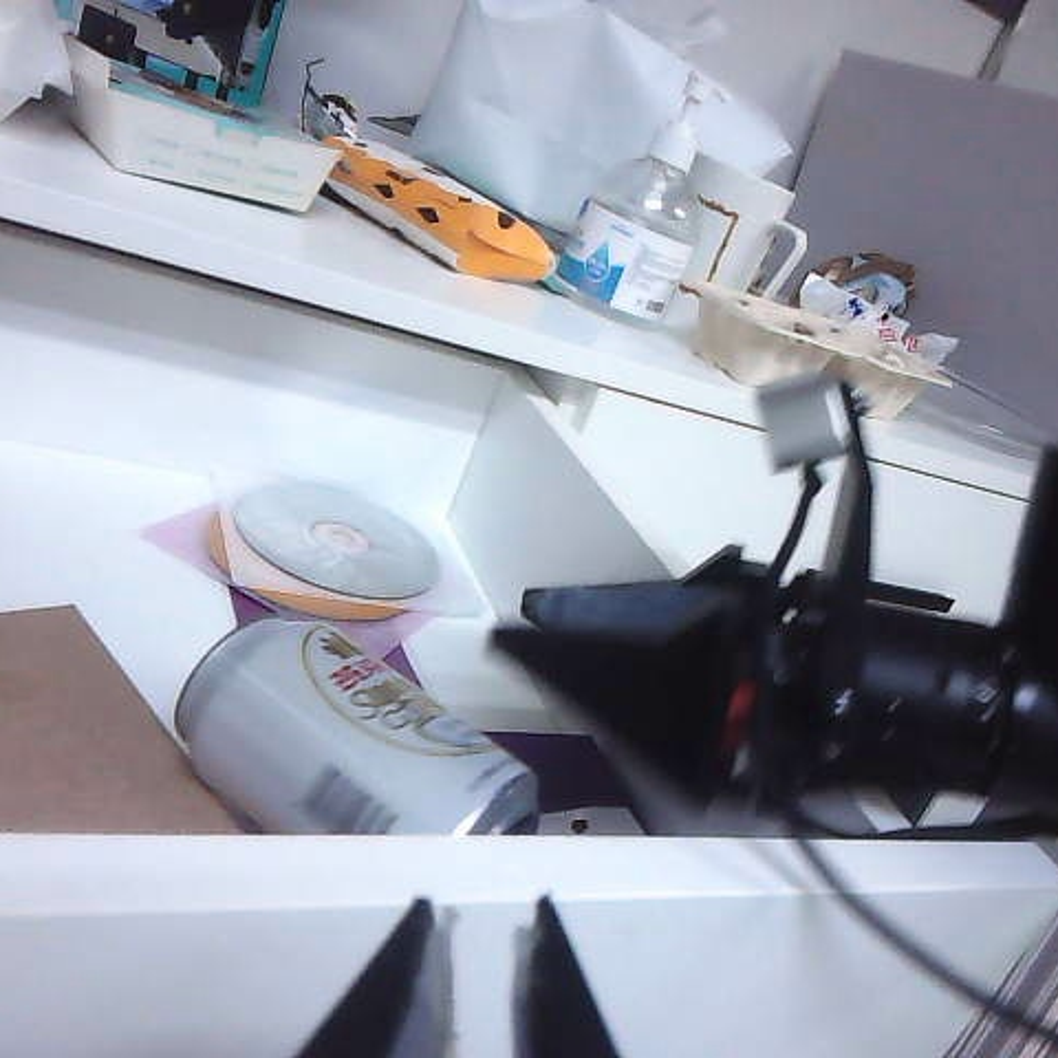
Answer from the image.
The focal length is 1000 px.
What is the length of the disc at (x=325, y=534) at its widest or tallest, whichever is longer?
Answer: 11.2 cm
Out of the brown box and the disc at (x=325, y=534), which one is the farther away?
Answer: The disc
